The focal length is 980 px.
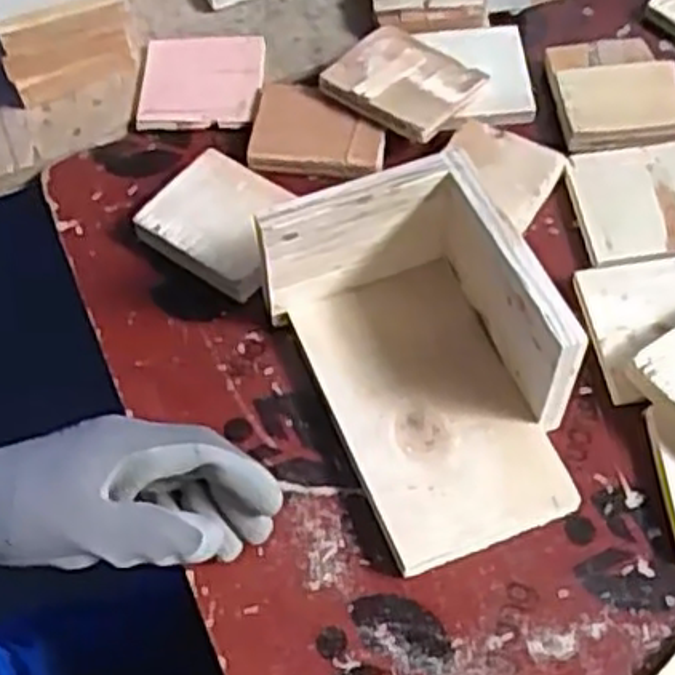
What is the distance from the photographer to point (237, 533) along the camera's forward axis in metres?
0.510

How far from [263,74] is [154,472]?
34.5 centimetres

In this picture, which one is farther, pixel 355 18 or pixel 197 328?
pixel 355 18

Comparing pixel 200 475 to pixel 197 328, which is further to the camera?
pixel 197 328

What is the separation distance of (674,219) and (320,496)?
0.945 ft

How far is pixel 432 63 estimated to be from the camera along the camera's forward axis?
0.680 metres

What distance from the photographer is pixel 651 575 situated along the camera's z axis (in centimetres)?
50.8

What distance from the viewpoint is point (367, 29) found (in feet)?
2.287

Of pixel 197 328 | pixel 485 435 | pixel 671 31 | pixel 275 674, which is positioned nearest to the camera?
pixel 275 674

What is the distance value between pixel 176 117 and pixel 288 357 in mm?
199

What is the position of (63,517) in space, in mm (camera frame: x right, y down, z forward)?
(-126, 83, 447)

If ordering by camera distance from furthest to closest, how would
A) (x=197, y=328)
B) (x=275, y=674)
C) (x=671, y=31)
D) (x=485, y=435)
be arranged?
(x=671, y=31), (x=197, y=328), (x=485, y=435), (x=275, y=674)

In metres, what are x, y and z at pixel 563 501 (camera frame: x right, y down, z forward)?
(0.120, 0.087, 0.518)

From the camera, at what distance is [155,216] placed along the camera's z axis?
1.997 feet

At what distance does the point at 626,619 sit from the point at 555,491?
72 mm

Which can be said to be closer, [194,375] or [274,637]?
[274,637]

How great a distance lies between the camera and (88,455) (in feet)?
1.523

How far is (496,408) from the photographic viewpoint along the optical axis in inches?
21.48

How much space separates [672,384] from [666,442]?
0.106 feet

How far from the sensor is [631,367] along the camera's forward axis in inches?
21.56

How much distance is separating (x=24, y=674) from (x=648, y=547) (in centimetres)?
37.2

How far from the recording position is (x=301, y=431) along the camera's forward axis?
1.828 feet

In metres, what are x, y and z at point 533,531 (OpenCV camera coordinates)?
(0.105, 0.104, 0.521)
